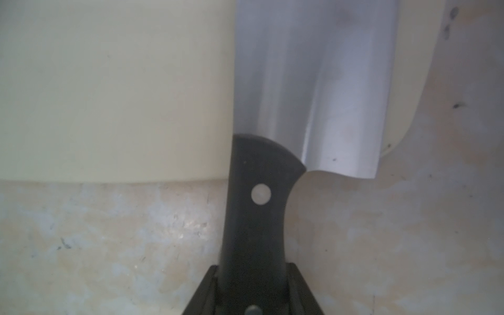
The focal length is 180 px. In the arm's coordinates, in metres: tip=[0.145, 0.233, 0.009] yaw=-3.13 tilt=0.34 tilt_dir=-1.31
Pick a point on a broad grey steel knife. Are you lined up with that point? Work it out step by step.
Broad grey steel knife: at (313, 81)
Where the gripper would land: (250, 263)
Gap right in the image ≈ 0.028 m
Gap up in the image ≈ 0.086 m
Image right, in the arm's axes = (cos(yaw), sin(yaw)) = (cos(-3.13), sin(-3.13)) = (-1.000, -0.012)
Image up, in the arm's axes = (-sin(yaw), cos(yaw)) = (0.012, -1.000)
Move = gap right × image right + gap up × image up = 0.028 × (-1.000, -0.012) + 0.086 × (0.012, -1.000) = (-0.027, -0.086) m
Target = tip + move = (0.145, 0.233) + (-0.027, -0.086) = (0.118, 0.147) m
Distance to move = √((-0.027)² + (-0.086)²) = 0.090 m
Lined up (within 0.02 m)? 0.090 ≥ 0.02, so no
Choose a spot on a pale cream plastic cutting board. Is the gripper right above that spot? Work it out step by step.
Pale cream plastic cutting board: at (109, 95)
Where the gripper would land: (250, 263)
Gap right in the image ≈ -0.068 m
Gap up in the image ≈ 0.081 m
Image right, in the arm's axes = (cos(yaw), sin(yaw)) = (cos(-3.13), sin(-3.13)) = (-1.000, -0.012)
Image up, in the arm's axes = (-sin(yaw), cos(yaw)) = (0.012, -1.000)
Move = gap right × image right + gap up × image up = -0.068 × (-1.000, -0.012) + 0.081 × (0.012, -1.000) = (0.069, -0.080) m
Target = tip + move = (0.145, 0.233) + (0.069, -0.080) = (0.214, 0.153) m
Distance to move = √(0.069² + (-0.080)²) = 0.106 m
Lined up (within 0.02 m)? 0.106 ≥ 0.02, so no
